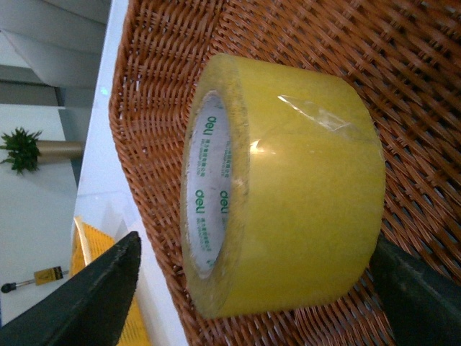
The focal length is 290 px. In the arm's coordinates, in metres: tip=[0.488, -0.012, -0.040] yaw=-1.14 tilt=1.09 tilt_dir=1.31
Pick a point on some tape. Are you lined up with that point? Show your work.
Tape: at (288, 195)
Going straight down, the gripper lands at: (253, 240)
Gap right in the picture ≈ 0.022 m
Gap up in the picture ≈ 0.016 m
Picture right, in the arm's axes = (cos(yaw), sin(yaw)) = (cos(-1.14), sin(-1.14)) = (0.418, -0.909)
Picture up, in the arm's axes = (-sin(yaw), cos(yaw)) = (0.909, 0.418)
Move = gap right × picture right + gap up × picture up = 0.022 × (0.418, -0.909) + 0.016 × (0.909, 0.418) = (0.024, -0.013) m
Target = tip + move = (0.488, -0.012) + (0.024, -0.013) = (0.512, -0.025) m
Length of the move = √(0.024² + (-0.013)²) = 0.027 m
Lined up (within 0.02 m)? 0.027 ≥ 0.02, so no
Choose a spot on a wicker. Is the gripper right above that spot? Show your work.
Wicker: at (360, 43)
Going straight down, the gripper lands at: (253, 240)
Gap right in the picture ≈ 0.008 m
Gap up in the picture ≈ 0.087 m
Picture right, in the arm's axes = (cos(yaw), sin(yaw)) = (cos(-1.14), sin(-1.14)) = (0.418, -0.909)
Picture up, in the arm's axes = (-sin(yaw), cos(yaw)) = (0.909, 0.418)
Move = gap right × picture right + gap up × picture up = 0.008 × (0.418, -0.909) + 0.087 × (0.909, 0.418) = (0.082, 0.029) m
Target = tip + move = (0.488, -0.012) + (0.082, 0.029) = (0.570, 0.017) m
Length of the move = √(0.082² + 0.029²) = 0.087 m
Lined up (within 0.02 m)? 0.087 ≥ 0.02, so no
